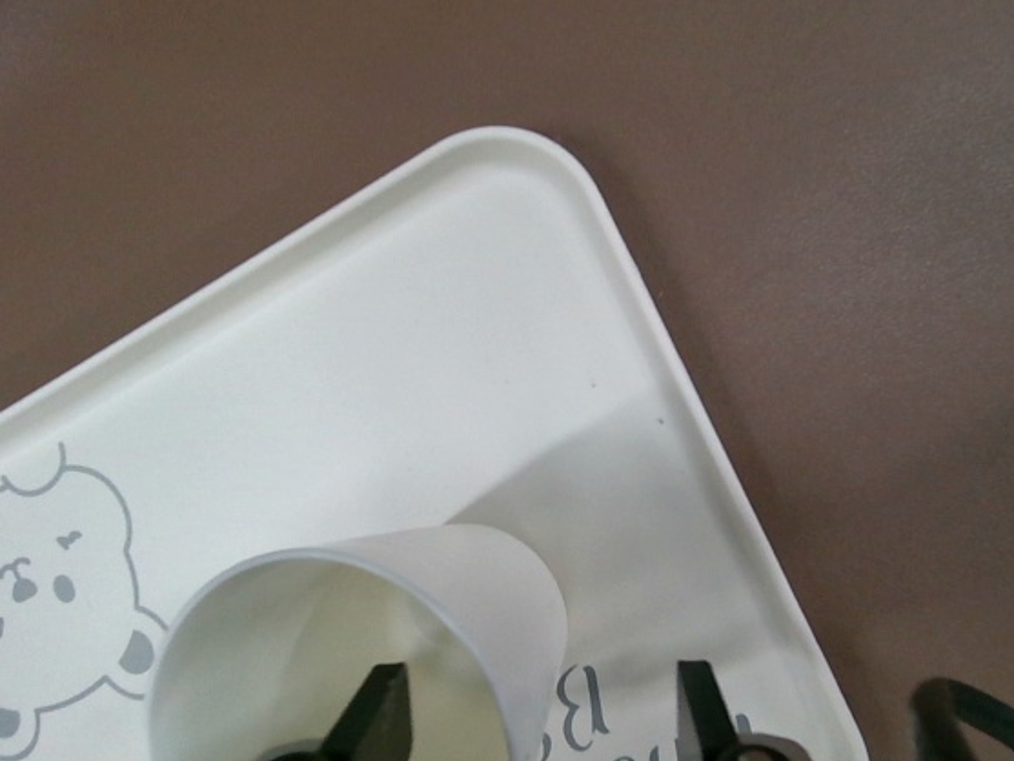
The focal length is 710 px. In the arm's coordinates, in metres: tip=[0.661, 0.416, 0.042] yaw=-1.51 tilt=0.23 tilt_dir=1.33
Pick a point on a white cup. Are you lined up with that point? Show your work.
White cup: at (268, 650)
Where the gripper would land: (540, 690)
Error right in the image: about -0.060 m
Error up in the image: about 0.012 m
Image right, in the arm's axes = (cos(yaw), sin(yaw)) = (cos(-1.51), sin(-1.51)) = (0.061, -0.998)
Image up, in the arm's axes = (-sin(yaw), cos(yaw)) = (0.998, 0.061)
Move = error right * image right + error up * image up = -0.060 * (0.061, -0.998) + 0.012 * (0.998, 0.061) = (0.008, 0.061) m
Goal = tip + move = (0.661, 0.416) + (0.008, 0.061) = (0.669, 0.477) m
Length of the move = sqrt(0.008^2 + 0.061^2) = 0.062 m
Lined up (within 0.02 m)? 0.062 >= 0.02, so no
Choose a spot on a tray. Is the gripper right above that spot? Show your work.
Tray: at (446, 354)
Where the gripper would land: (540, 690)
Error right in the image: about -0.038 m
Error up in the image: about 0.082 m
Image right, in the arm's axes = (cos(yaw), sin(yaw)) = (cos(-1.51), sin(-1.51)) = (0.061, -0.998)
Image up, in the arm's axes = (-sin(yaw), cos(yaw)) = (0.998, 0.061)
Move = error right * image right + error up * image up = -0.038 * (0.061, -0.998) + 0.082 * (0.998, 0.061) = (0.080, 0.043) m
Goal = tip + move = (0.661, 0.416) + (0.080, 0.043) = (0.741, 0.459) m
Length of the move = sqrt(0.080^2 + 0.043^2) = 0.091 m
Lined up (within 0.02 m)? 0.091 >= 0.02, so no
